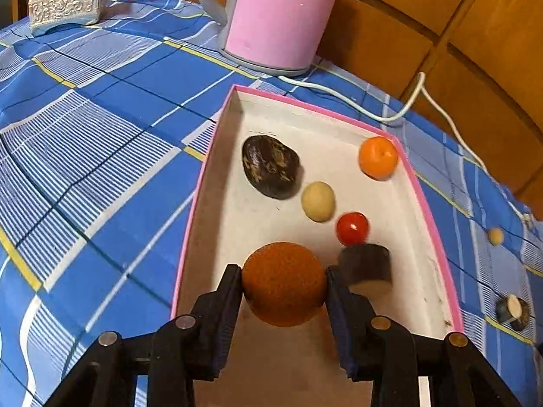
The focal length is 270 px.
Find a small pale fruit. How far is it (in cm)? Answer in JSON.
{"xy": [318, 201], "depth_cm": 18.6}
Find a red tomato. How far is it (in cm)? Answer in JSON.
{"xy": [352, 228], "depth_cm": 17.9}
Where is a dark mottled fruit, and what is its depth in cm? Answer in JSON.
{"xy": [270, 165], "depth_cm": 17.9}
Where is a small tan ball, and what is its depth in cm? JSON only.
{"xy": [496, 236], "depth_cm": 28.8}
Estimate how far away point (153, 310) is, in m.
0.123
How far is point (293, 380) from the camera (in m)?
0.123
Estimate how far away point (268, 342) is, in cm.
13.3
